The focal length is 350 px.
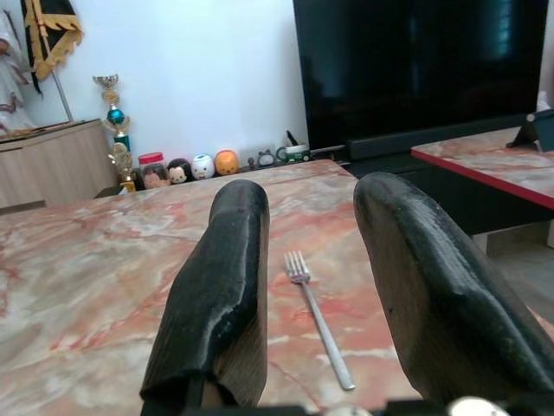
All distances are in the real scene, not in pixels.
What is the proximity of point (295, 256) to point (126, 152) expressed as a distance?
1221mm

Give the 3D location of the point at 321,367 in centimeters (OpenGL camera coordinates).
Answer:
(3.9, -13.2, -28.0)

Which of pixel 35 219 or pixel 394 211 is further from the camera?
pixel 35 219

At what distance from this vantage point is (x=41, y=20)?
51.81 inches

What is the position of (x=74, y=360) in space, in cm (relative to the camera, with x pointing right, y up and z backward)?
(-19.5, -15.0, -33.3)

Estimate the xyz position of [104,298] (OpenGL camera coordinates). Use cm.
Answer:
(-21.6, -11.6, -43.3)

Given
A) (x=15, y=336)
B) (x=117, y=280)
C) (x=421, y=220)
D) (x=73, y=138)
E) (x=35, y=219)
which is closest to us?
(x=421, y=220)

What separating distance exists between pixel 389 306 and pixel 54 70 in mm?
1721

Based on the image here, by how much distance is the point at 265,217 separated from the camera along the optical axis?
0.296ft

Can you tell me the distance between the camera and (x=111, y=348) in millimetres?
341

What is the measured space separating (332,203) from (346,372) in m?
0.380

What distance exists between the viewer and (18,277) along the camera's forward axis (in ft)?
1.721

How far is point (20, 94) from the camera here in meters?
1.271

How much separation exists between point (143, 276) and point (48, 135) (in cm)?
83.6

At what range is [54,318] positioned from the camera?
1.335 ft

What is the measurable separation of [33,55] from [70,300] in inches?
54.58

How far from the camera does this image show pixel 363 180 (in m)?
0.101

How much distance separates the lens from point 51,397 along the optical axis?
0.968 ft

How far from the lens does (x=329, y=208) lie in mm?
603

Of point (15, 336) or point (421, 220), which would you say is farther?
point (15, 336)

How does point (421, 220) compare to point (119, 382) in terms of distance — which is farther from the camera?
point (119, 382)

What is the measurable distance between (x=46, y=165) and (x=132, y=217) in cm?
49.6

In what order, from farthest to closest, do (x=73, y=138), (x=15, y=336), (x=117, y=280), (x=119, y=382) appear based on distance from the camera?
(x=73, y=138) → (x=117, y=280) → (x=15, y=336) → (x=119, y=382)
